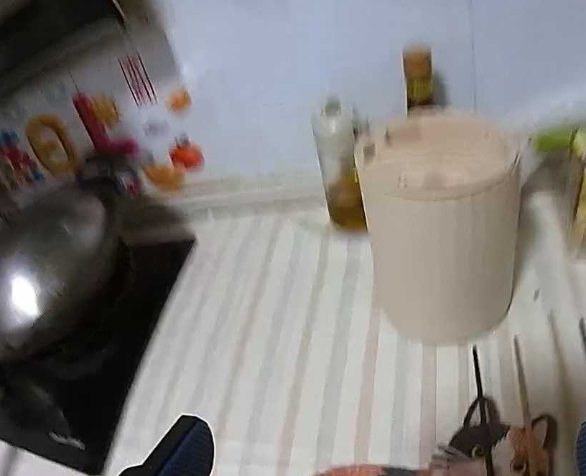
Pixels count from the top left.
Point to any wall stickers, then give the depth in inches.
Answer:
(52, 147), 28.0 inches
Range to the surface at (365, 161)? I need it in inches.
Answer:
It's 14.5 inches away.
